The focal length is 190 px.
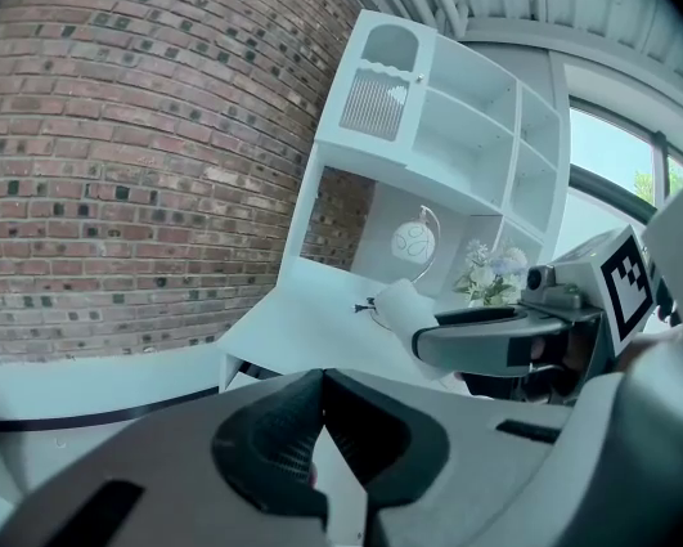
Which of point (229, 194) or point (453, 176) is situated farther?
point (453, 176)

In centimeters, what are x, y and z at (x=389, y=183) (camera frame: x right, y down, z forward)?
(20.9, -38.6, 79.2)

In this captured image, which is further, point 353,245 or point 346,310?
point 353,245

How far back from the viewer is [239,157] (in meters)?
0.602

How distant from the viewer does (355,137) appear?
539mm

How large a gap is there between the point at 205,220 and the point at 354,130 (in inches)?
23.59

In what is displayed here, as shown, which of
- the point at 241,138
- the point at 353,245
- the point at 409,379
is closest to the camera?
the point at 409,379

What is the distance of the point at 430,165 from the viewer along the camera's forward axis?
2.613 ft

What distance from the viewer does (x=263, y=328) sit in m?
0.413

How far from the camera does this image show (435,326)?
0.140 meters

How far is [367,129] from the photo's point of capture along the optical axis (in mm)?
539

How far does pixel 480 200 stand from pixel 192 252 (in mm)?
1054

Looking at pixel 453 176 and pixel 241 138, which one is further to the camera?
pixel 453 176

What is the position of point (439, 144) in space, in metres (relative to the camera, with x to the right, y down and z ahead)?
(0.464, -0.594, 0.774)

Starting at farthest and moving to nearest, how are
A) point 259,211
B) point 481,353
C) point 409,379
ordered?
1. point 259,211
2. point 409,379
3. point 481,353

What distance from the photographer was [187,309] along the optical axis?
0.648m

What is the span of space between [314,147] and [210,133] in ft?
1.194

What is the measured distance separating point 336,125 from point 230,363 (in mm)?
732

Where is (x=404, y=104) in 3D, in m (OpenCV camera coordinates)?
(0.218, -0.548, 0.513)

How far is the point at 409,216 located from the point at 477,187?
0.545 m

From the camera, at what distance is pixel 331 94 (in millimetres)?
505

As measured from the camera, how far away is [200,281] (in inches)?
25.87

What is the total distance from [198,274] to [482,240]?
1137 mm
